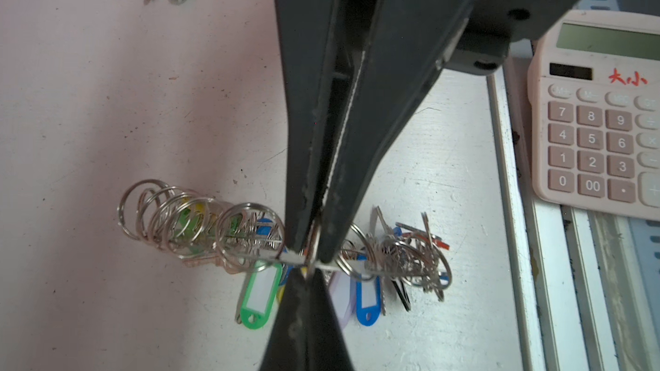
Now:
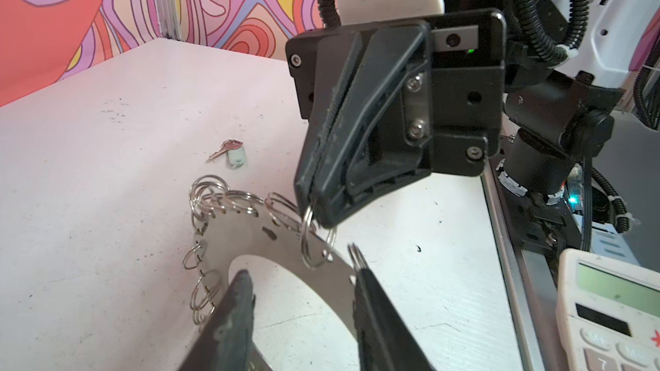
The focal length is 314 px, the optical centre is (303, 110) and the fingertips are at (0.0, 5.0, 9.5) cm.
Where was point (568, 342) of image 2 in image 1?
[535, 98]
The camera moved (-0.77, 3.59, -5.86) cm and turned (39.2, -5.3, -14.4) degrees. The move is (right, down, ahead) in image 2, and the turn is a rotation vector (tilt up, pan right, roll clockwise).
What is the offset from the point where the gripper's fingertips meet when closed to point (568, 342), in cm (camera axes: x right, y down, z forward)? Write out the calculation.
Same point in image 1: (535, 98)
Lens distortion: small, but non-square pixels can throw off triangulation
Depth ≈ 23.2 cm
Right of the camera ≈ 19.6 cm
Down from the camera ≈ 16.1 cm
Offset = (right, down, depth) - fingertips = (19.6, 16.1, 23.2) - (0.0, 5.0, 9.5) = (19.6, 11.1, 13.7) cm
Between the fingers? no
